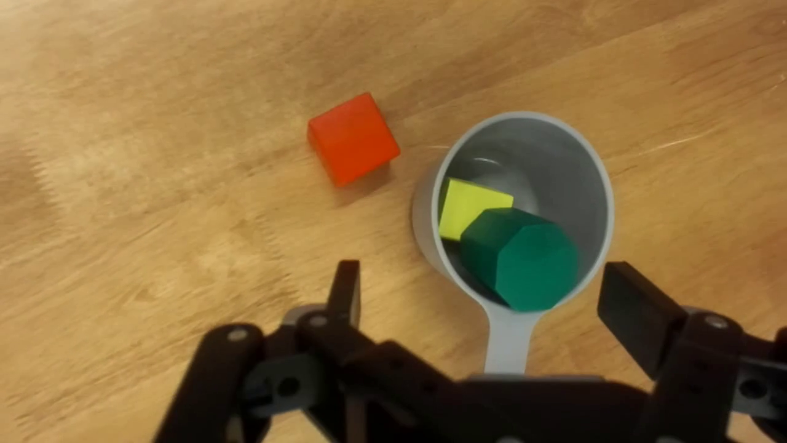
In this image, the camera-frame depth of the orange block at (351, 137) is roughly 21 cm.
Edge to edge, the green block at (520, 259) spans 4 cm.
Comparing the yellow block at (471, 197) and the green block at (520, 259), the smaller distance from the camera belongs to the green block.
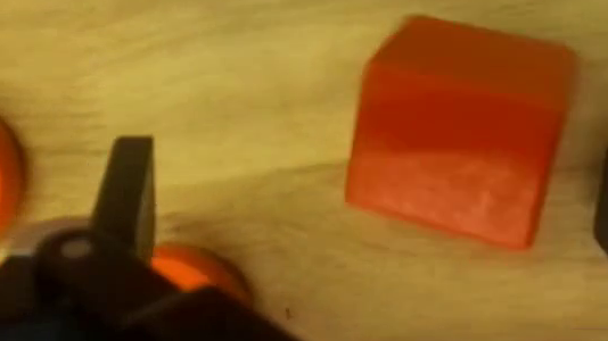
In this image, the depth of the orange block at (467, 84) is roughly 14 cm.
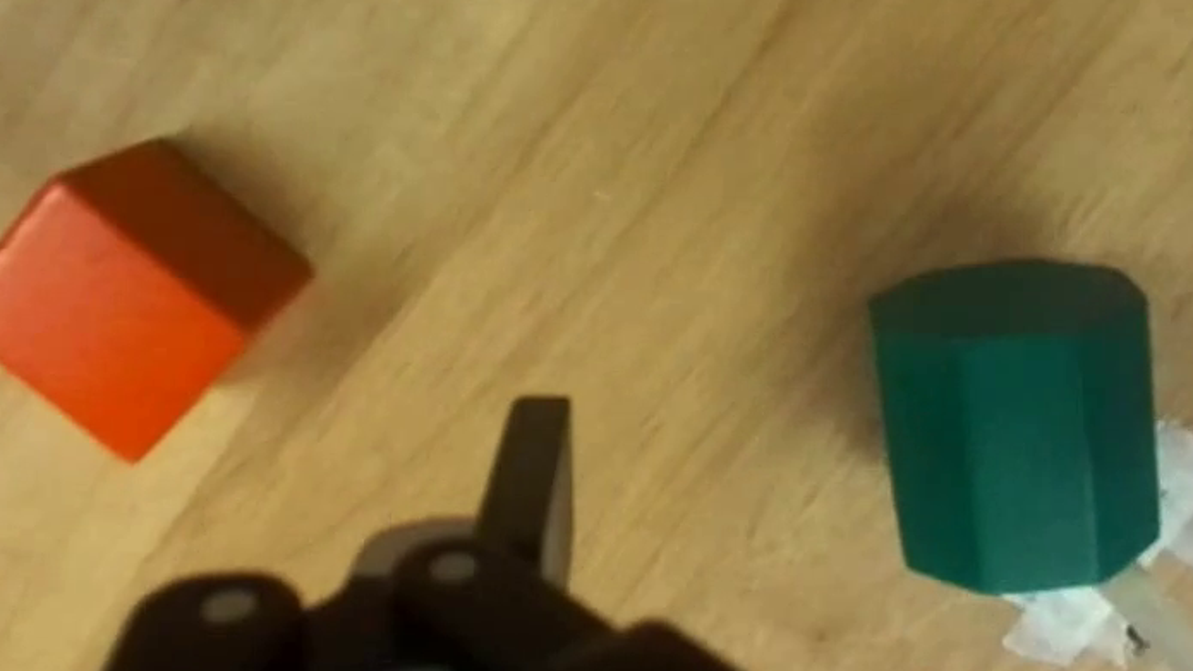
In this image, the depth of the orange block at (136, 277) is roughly 17 cm.
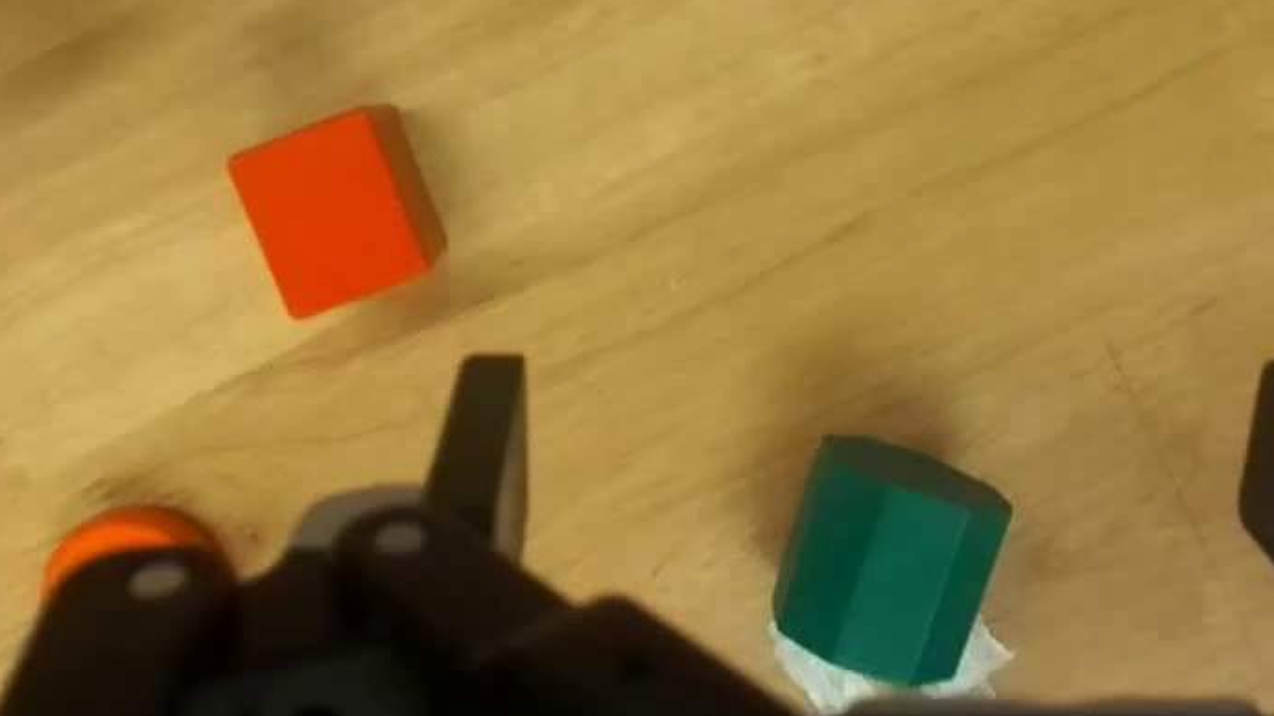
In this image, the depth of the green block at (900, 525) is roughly 25 cm.
